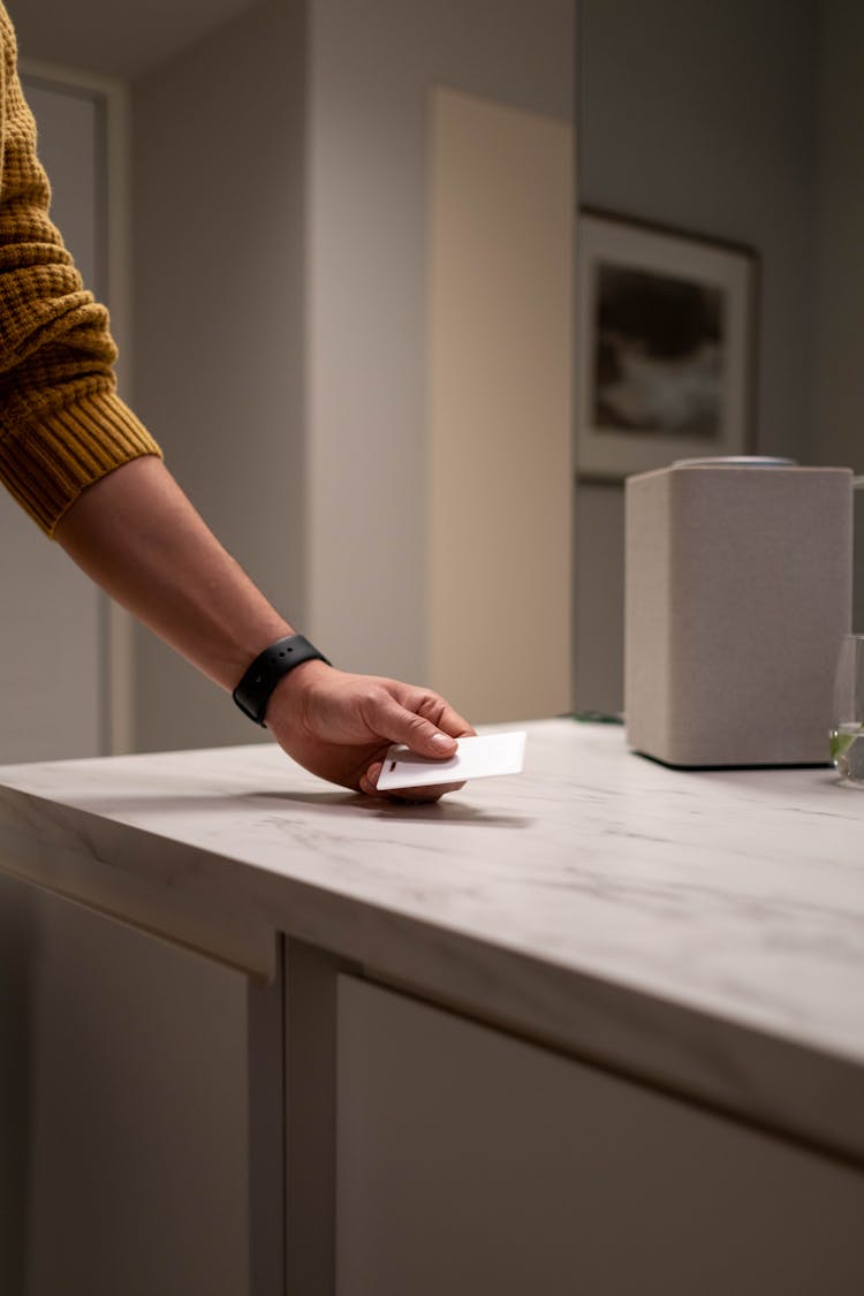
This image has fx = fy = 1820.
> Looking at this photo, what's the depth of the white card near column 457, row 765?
104.0 centimetres, roughly.
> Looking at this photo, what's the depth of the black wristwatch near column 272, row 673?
111.4 centimetres, roughly.
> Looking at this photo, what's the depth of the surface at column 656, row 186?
154.5 centimetres, roughly.
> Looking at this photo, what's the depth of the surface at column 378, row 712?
105.6 centimetres, roughly.
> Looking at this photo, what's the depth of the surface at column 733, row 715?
120.2 centimetres, roughly.
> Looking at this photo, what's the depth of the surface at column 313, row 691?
109.4 centimetres, roughly.
